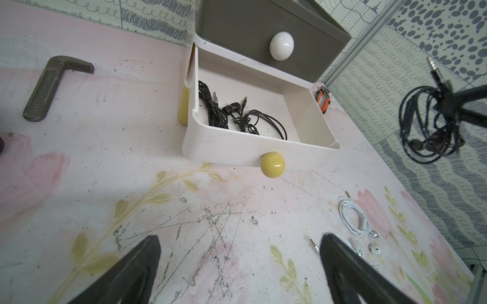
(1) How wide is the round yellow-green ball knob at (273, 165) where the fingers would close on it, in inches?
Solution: 1.1 in.
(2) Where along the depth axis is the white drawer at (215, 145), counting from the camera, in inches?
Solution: 6.8 in.
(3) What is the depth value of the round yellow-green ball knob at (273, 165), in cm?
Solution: 19.0 cm.
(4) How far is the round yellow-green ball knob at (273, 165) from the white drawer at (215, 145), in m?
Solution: 0.067 m.
